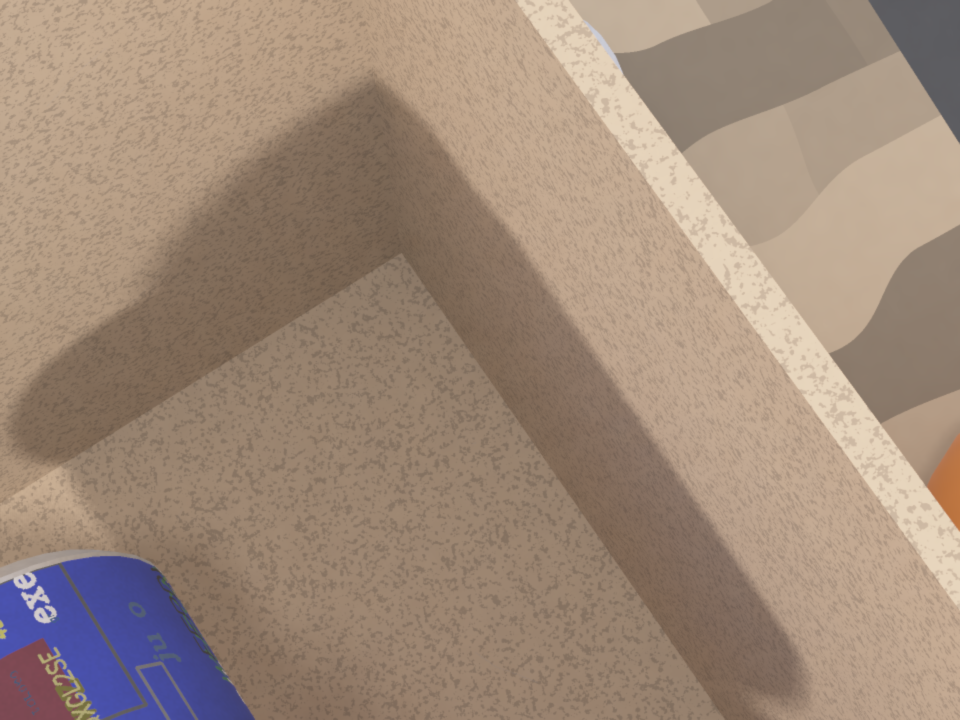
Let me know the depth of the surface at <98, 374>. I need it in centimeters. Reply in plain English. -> Roughly 57.1 centimetres from the viewpoint.
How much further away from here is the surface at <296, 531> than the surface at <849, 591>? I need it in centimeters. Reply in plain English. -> It's 18.0 centimetres deeper.
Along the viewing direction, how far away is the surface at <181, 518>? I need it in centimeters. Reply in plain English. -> Depth: 59.9 centimetres.
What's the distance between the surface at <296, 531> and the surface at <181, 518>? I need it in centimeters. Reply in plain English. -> Close to 2.4 centimetres.
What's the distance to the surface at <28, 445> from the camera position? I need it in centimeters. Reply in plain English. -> Maybe 58.2 centimetres.
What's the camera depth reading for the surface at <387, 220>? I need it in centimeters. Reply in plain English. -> Approximately 59.4 centimetres.
